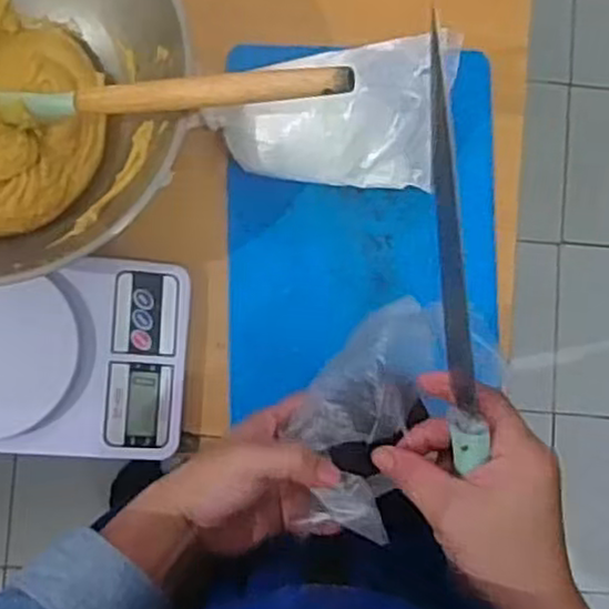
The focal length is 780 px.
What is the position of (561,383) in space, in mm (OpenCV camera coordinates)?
(445, 137, 1368)

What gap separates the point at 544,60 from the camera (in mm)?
1493

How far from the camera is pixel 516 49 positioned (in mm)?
608

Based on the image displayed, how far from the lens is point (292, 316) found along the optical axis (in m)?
0.566

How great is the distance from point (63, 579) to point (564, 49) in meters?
1.375

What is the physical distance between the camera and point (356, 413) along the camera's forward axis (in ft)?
1.390

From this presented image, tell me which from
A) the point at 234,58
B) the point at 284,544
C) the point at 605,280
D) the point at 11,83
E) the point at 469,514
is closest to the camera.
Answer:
the point at 469,514

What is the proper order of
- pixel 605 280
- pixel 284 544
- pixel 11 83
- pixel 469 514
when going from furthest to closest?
1. pixel 605 280
2. pixel 11 83
3. pixel 284 544
4. pixel 469 514

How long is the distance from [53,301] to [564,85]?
111.9 cm

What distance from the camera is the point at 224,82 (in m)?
0.454

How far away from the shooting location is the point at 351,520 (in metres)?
0.424

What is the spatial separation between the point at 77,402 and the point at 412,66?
324mm

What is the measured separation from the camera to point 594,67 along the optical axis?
4.750 ft

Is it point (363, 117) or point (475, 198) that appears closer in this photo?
point (363, 117)

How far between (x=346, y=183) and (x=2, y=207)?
241mm

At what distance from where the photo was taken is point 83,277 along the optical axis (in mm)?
539

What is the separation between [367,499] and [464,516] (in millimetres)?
63

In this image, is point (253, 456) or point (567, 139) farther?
point (567, 139)

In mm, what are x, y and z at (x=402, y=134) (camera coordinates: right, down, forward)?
(68, -119, 550)

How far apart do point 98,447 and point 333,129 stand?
0.274 metres

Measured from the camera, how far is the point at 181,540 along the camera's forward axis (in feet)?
1.403

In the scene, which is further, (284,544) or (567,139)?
(567,139)

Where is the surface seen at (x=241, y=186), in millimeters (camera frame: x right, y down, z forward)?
(-47, -88, 581)
